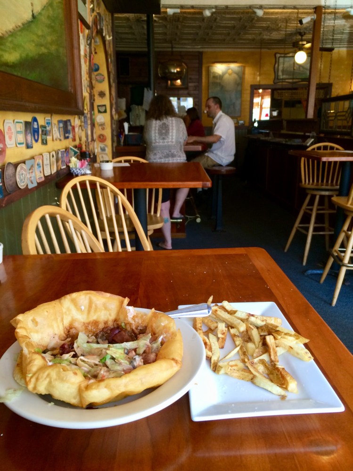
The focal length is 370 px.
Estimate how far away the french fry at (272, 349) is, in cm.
62.1
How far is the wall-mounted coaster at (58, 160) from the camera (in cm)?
238.9
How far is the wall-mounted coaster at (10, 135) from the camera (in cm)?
158.4
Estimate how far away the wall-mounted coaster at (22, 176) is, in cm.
171.6
